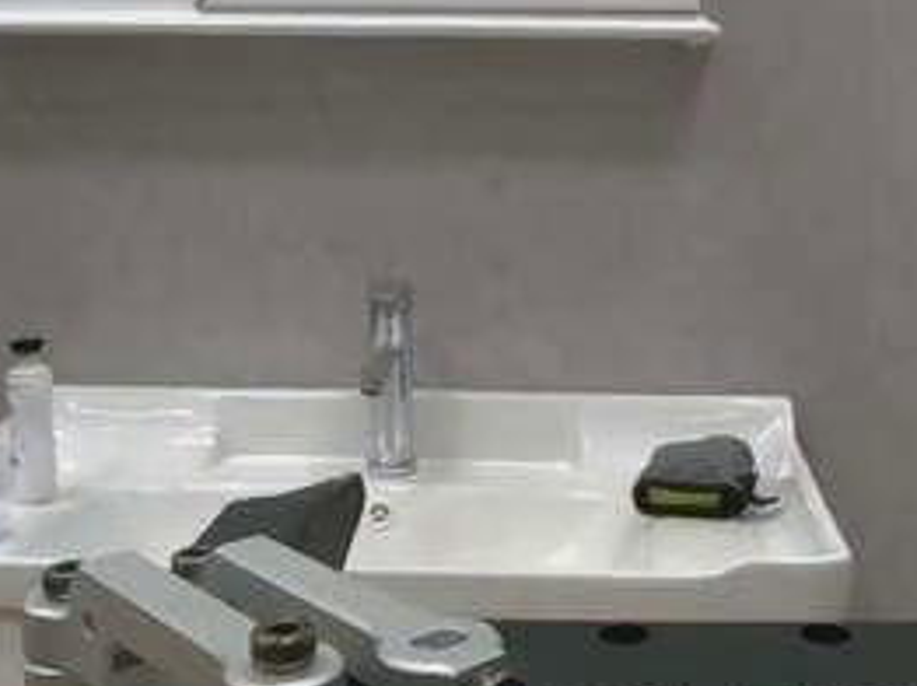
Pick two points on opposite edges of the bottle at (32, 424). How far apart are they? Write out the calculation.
True size ≈ 14.7 cm
Edges: (29, 337), (35, 501)
Apparent size = √((35 - 29)² + (501 - 337)²) = 164 px
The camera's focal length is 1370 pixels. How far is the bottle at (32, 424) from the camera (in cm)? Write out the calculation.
Distance from the camera = focal length · true size / apparent size = 1370 · 14.7 / 164 = 122.8 cm
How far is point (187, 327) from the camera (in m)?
1.428
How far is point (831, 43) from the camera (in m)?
1.398
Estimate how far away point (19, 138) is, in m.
1.423
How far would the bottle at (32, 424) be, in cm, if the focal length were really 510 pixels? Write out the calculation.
Distance from the camera = focal length · true size / apparent size = 510 · 14.7 / 164 = 45.7 cm
